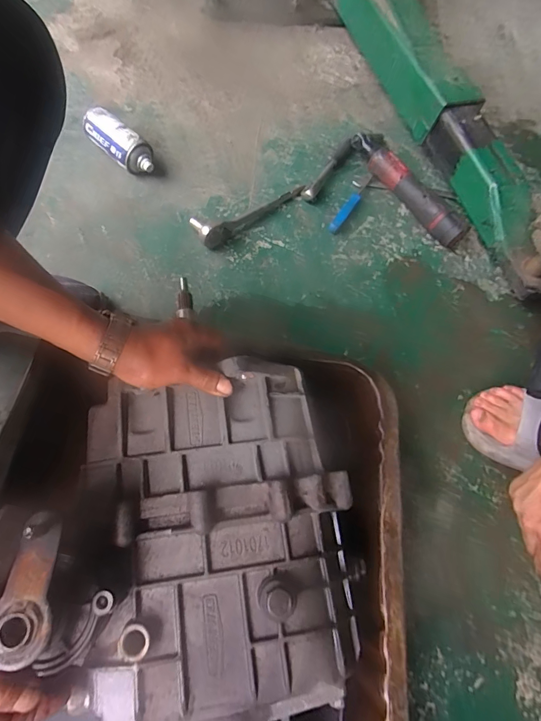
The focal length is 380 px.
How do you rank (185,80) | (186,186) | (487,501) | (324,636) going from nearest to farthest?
(324,636)
(487,501)
(186,186)
(185,80)

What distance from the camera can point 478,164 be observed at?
2.150 feet

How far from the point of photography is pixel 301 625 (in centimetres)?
32.7

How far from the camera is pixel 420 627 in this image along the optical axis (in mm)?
478

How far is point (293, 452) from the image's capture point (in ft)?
1.233

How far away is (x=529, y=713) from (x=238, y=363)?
50.9cm

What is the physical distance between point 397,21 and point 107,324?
885 millimetres

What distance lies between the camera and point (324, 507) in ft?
1.186

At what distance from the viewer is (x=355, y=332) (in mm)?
624

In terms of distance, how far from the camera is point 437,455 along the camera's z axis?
567 millimetres

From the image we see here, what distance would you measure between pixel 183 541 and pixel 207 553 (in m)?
0.022

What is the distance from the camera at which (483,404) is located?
0.570m

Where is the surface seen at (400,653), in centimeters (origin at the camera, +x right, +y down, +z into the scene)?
(11.7, 26.8, 37.4)

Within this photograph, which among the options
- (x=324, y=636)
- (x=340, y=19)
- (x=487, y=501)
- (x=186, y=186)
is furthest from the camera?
(x=340, y=19)

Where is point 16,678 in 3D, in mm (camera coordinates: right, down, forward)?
(-156, 194, 230)

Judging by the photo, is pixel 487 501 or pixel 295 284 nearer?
pixel 487 501

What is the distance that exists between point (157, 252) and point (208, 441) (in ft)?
1.328

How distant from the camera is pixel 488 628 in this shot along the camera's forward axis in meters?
0.488

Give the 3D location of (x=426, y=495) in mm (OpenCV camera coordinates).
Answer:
(206, 180, 542)

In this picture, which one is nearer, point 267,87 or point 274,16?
point 267,87

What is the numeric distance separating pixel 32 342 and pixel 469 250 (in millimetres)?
759

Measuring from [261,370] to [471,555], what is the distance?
0.382 meters

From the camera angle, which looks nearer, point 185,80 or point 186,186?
point 186,186
